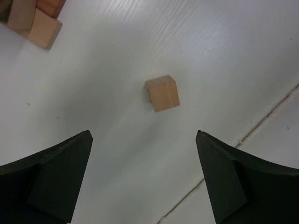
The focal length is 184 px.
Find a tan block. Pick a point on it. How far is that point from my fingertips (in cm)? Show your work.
Where the fingertips would meet: at (142, 135), depth ≈ 14.9 cm
Tan block: at (44, 29), depth ≈ 16.8 cm
Forward = object depth - fingertip depth = 16.8 - 14.9 = 1.9 cm
Right of the fingertips ≈ -9.2 cm
Down from the fingertips ≈ -9.6 cm
Distance = sqrt(forward^2 + right^2 + down^2) = sqrt(1.9^2 + (-9.2)^2 + (-9.6)^2) = 13.4 cm
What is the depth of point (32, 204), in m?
0.07
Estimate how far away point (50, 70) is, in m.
0.20
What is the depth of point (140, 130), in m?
0.24
